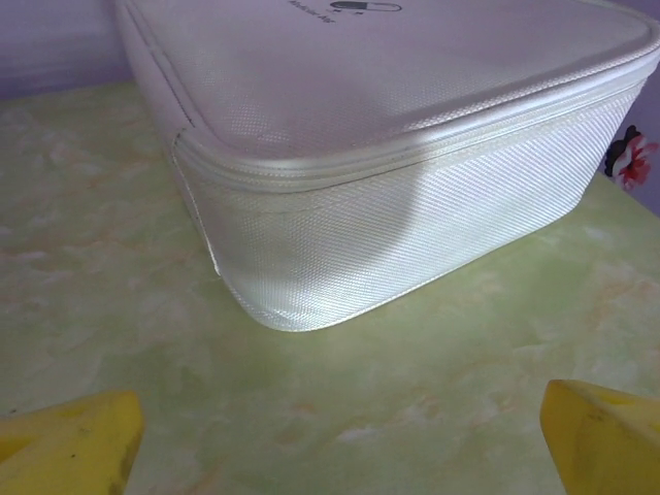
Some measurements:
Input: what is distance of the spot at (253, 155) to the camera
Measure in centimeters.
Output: Roughly 12.5 centimeters
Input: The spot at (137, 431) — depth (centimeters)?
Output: Roughly 9.3 centimeters
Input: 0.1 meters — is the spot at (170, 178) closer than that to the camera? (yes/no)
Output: No
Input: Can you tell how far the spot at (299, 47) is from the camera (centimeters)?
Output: Roughly 17.8 centimeters
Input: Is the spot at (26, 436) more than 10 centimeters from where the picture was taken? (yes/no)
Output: No
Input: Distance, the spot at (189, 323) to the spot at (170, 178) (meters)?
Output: Roughly 0.118 meters
